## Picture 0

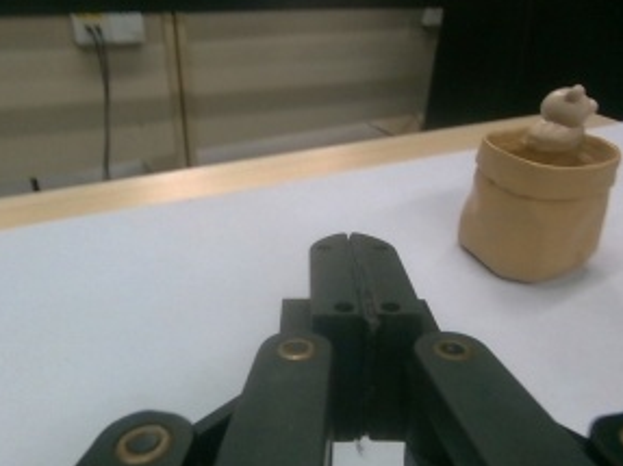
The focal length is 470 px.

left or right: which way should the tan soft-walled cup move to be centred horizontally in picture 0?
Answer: left
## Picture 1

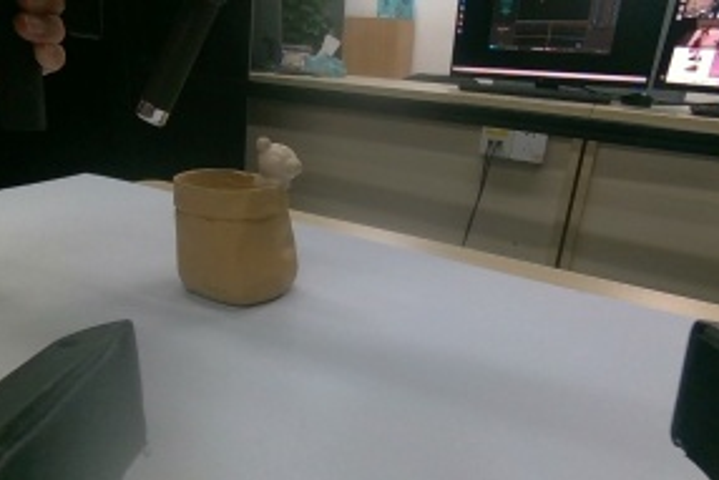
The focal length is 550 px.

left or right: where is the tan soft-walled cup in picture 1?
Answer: left
